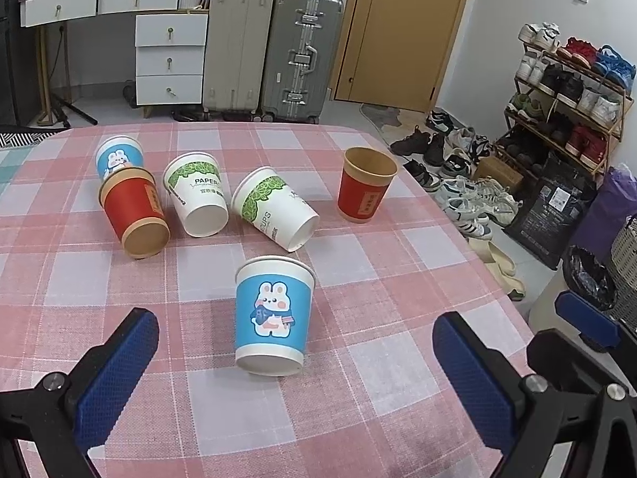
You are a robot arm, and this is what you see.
Operator: With image x growing to the right, if the target is the blue bunny cup @ column 273, row 315 and the gripper is at the red cup @ column 135, row 212, is the error (target x minus gripper x) negative or positive?
Robot: Positive.
Operator: Suppose the photo is turned upside down. Does the blue bunny cup @ column 273, row 315 end up nearer the top than the red cup @ column 135, row 212?
Robot: Yes.
Operator: Consider two statements: the blue bunny cup @ column 273, row 315 is to the right of the red cup @ column 135, row 212, and the blue bunny cup @ column 273, row 315 is to the left of the red cup @ column 135, row 212. Which statement holds, the first claim or the second claim?
Robot: The first claim.
Operator: Treating the image as a 2D array with row 0 at the bottom, is the blue bunny cup @ column 273, row 315 in a lower-numbered row than the red cup @ column 135, row 212?
Robot: Yes.
